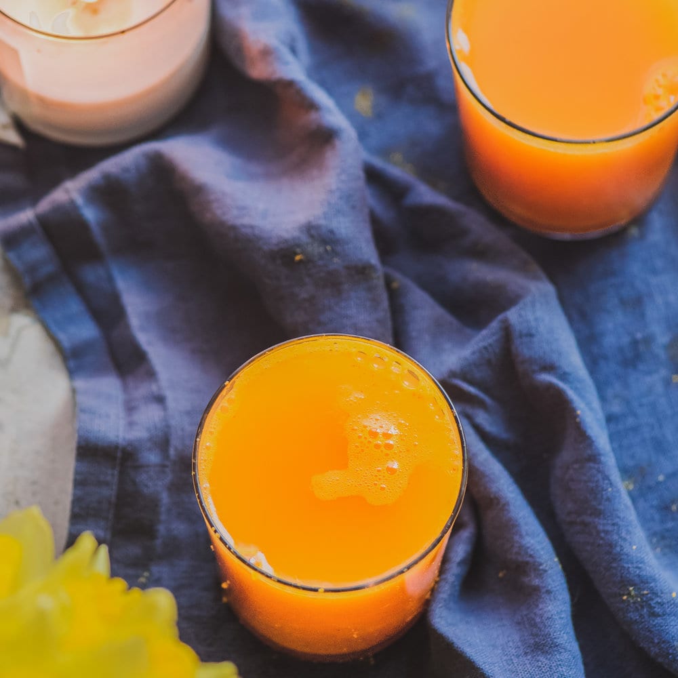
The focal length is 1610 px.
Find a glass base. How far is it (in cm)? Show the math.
Pixel: (342, 655)
Edge pixels: (252, 634), (417, 620)
Apparent span = √((417 - 252)² + (634 - 620)²) = 166 px
True span ≈ 5.6 cm
Distance = focal length × true span / apparent span = 1610 × 5.6 / 166 = 54.3 cm
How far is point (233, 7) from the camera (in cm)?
61.1
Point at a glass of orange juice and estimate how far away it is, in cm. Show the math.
Pixel: (328, 492)
Edge pixels: (323, 660), (336, 335)
Apparent span = √((336 - 323)² + (660 - 335)²) = 325 px
True span ≈ 10.3 cm
Distance = focal length × true span / apparent span = 1610 × 10.3 / 325 = 51.0 cm
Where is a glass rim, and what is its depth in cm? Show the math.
Pixel: (364, 583)
Edge pixels: (193, 443), (460, 506)
Apparent span = √((460 - 193)² + (506 - 443)²) = 274 px
True span ≈ 8.3 cm
Distance = focal length × true span / apparent span = 1610 × 8.3 / 274 = 48.8 cm
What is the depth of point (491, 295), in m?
0.580
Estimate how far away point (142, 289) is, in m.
0.594
